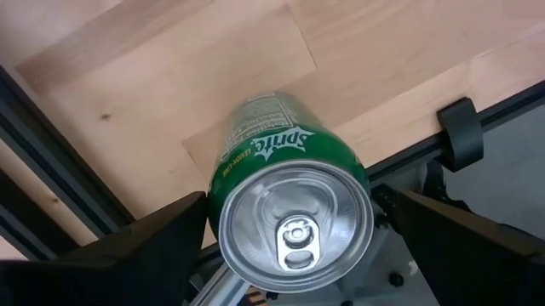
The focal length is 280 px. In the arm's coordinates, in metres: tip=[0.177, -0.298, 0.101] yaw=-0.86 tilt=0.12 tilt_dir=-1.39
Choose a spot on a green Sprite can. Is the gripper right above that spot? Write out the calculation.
Green Sprite can: pixel (289, 187)
Spot straight below the gripper: (300, 203)
Gap right in the image ≈ -0.005 m
Gap up in the image ≈ 0.015 m
Image right, in the arm's axes = (cos(yaw), sin(yaw)) = (cos(-0.86), sin(-0.86)) = (0.652, -0.758)
Image up, in the arm's axes = (-sin(yaw), cos(yaw)) = (0.758, 0.652)
Move = gap right · image right + gap up · image up = -0.005 · (0.652, -0.758) + 0.015 · (0.758, 0.652) = (0.008, 0.014) m
New position = tip + move = (0.177, -0.298) + (0.008, 0.014) = (0.185, -0.284) m
Length of the move = √(0.008² + 0.014²) = 0.016 m
Lined up (within 0.02 m)? 0.016 < 0.02, so yes
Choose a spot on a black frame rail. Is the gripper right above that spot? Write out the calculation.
Black frame rail: pixel (511, 108)
Spot straight below the gripper: (300, 203)
Gap right in the image ≈ 0.190 m
Gap up in the image ≈ 0.008 m
Image right, in the arm's axes = (cos(yaw), sin(yaw)) = (cos(-0.86), sin(-0.86)) = (0.652, -0.758)
Image up, in the arm's axes = (-sin(yaw), cos(yaw)) = (0.758, 0.652)
Move = gap right · image right + gap up · image up = 0.190 · (0.652, -0.758) + 0.008 · (0.758, 0.652) = (0.130, -0.139) m
New position = tip + move = (0.177, -0.298) + (0.130, -0.139) = (0.307, -0.437) m
Length of the move = √(0.130² + (-0.139)²) = 0.190 m
Lined up (within 0.02 m)? 0.190 ≥ 0.02, so no
